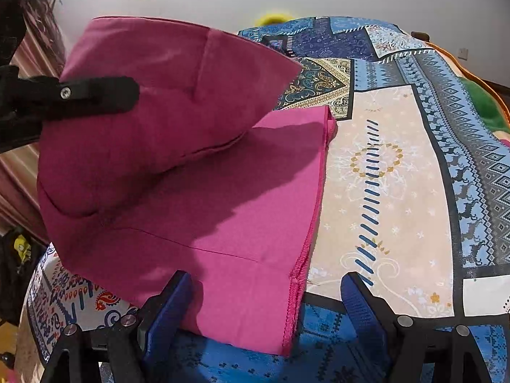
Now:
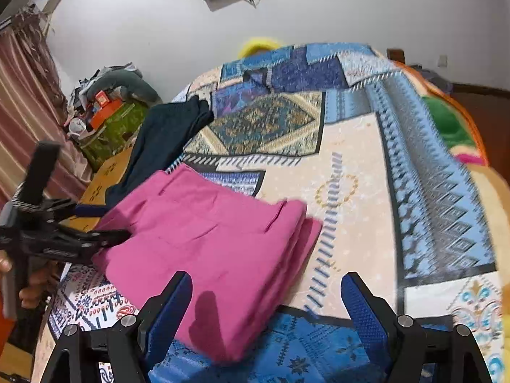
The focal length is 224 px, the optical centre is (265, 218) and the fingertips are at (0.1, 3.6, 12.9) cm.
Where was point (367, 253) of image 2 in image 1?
[419, 234]
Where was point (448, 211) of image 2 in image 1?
[505, 195]
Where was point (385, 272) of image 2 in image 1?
[441, 258]
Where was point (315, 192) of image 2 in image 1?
[350, 160]
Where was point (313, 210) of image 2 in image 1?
[349, 179]
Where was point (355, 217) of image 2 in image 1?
[403, 190]
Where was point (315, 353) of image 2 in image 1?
[366, 361]
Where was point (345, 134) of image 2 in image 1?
[379, 103]
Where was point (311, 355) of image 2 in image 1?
[359, 363]
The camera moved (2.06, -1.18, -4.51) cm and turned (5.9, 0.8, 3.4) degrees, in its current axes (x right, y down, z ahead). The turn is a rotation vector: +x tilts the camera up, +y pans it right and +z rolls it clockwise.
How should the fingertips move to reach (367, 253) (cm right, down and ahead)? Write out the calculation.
In image 1: (419, 234)
Lens distortion: too large to triangulate
Estimated depth ~ 17.2 cm
Right of the camera ~ 8.5 cm
Down from the camera ~ 3.0 cm
From the fingertips = (right, down, depth) - fingertips = (8.5, 3.0, 17.2) - (0.1, 3.6, 12.9) = (8.4, -0.6, 4.3) cm
Between the fingers? no
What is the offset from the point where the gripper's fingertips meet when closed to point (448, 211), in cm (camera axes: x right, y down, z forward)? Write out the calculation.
In image 1: (505, 195)
Lens distortion: too large to triangulate
Estimated depth ~ 13.8 cm
Right of the camera ~ 15.1 cm
Down from the camera ~ -0.5 cm
From the fingertips = (right, down, depth) - fingertips = (15.1, -0.5, 13.8) - (0.1, 3.6, 12.9) = (15.0, -4.1, 0.9) cm
Between the fingers? no
